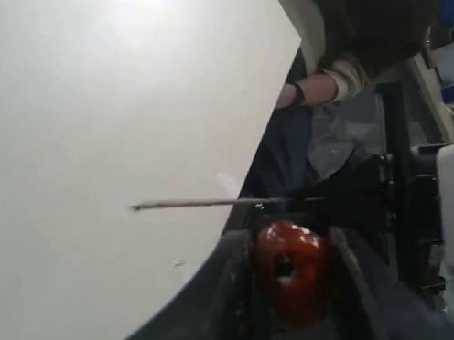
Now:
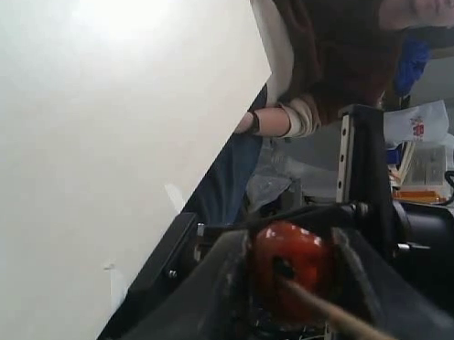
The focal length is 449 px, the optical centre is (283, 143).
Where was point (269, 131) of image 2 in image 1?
[316, 98]
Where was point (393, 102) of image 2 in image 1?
[441, 39]
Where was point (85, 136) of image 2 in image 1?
[125, 147]
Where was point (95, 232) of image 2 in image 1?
[157, 235]
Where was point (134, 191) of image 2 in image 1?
[186, 188]
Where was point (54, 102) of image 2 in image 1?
[86, 122]
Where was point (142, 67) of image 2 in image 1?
[164, 67]
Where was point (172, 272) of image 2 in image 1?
hidden
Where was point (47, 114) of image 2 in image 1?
[82, 135]
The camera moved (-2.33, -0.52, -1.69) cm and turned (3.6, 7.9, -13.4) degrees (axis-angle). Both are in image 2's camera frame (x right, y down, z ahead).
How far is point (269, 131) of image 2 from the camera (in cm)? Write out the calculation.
Same point in image 1: (316, 98)
Lens distortion: small
Without the rotation = (316, 98) rotated by (-3.6, -7.9, 13.4) degrees = (261, 128)
Parallax in x = 261 − 269 = -8 px, too small to triangulate
Estimated depth ≈ 118.5 cm
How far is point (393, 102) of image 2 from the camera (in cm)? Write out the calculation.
Same point in image 1: (441, 39)
Lens distortion: small
Without the rotation = (441, 39) rotated by (-3.6, -7.9, 13.4) degrees = (389, 102)
Parallax in x = 389 − 393 = -4 px, too small to triangulate
Estimated depth ≈ 207.2 cm
